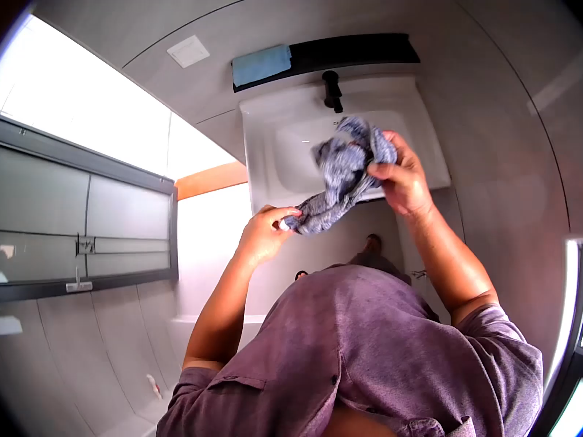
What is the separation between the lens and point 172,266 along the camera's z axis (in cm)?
150.0

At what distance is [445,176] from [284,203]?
0.502 m

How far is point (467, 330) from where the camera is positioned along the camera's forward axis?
19.4 cm

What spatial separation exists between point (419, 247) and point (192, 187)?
5.586 feet

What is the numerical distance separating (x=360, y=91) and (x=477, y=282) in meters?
0.678

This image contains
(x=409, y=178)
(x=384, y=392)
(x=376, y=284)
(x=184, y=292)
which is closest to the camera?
(x=384, y=392)

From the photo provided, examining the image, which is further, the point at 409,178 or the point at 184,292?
the point at 184,292

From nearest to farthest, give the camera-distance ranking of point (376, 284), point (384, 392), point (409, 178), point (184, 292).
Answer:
point (384, 392) < point (409, 178) < point (376, 284) < point (184, 292)

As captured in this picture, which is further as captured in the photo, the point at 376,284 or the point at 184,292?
the point at 184,292

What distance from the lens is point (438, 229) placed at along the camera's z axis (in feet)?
0.994

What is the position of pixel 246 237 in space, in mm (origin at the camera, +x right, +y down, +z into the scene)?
(-81, 34, 398)

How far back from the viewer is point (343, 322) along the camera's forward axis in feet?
0.837

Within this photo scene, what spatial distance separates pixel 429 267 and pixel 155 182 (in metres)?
1.625

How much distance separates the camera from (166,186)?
149.0 centimetres

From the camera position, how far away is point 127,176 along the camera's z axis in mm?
1086

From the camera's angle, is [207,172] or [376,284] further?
[207,172]

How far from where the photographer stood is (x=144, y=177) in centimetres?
126.4

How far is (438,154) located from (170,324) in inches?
74.87

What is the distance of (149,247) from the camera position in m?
1.269

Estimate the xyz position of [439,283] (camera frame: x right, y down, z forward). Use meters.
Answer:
(0.257, 0.112, 0.318)

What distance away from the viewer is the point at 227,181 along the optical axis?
173.4cm

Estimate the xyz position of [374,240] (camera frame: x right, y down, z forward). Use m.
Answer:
(0.495, 0.131, 1.273)

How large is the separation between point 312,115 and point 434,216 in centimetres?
52.9
